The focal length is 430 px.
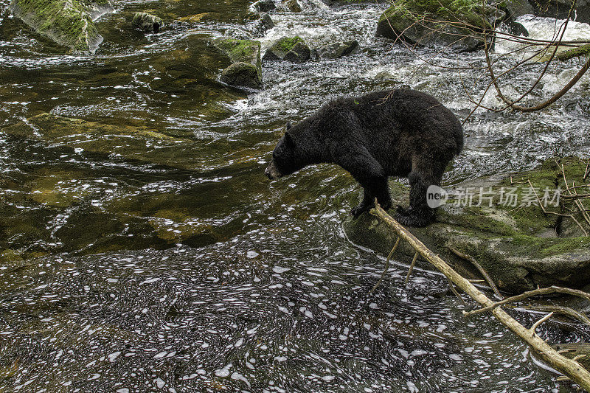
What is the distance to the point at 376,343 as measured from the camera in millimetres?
3754

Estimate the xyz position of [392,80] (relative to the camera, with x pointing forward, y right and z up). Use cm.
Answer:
(1131, 255, 302)

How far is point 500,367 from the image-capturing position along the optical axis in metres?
3.41

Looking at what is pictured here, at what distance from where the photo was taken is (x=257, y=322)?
4.09m

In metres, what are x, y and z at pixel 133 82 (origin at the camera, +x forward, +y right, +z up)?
(11.57, -4.30, 3.03)

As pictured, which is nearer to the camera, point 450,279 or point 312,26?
point 450,279

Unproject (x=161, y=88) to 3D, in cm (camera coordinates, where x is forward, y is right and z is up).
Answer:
(1131, -347, 283)

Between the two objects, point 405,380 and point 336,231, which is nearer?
point 405,380

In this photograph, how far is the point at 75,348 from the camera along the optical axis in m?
3.81

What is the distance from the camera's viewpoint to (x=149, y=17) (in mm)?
16438

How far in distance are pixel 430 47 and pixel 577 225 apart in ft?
33.1

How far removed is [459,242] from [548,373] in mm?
1592

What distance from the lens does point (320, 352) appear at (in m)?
3.69

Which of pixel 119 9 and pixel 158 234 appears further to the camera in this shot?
pixel 119 9

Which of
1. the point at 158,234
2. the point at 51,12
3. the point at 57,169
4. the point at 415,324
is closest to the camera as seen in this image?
the point at 415,324

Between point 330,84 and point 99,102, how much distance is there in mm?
5746

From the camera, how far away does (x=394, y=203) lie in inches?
223

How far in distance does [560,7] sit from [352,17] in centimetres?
789

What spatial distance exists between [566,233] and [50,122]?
30.7 ft

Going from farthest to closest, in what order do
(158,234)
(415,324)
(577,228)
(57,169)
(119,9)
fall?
(119,9), (57,169), (158,234), (577,228), (415,324)

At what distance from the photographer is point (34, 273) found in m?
4.89

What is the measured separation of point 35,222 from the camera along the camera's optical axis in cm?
586

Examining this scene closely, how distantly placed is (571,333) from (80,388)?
4022mm
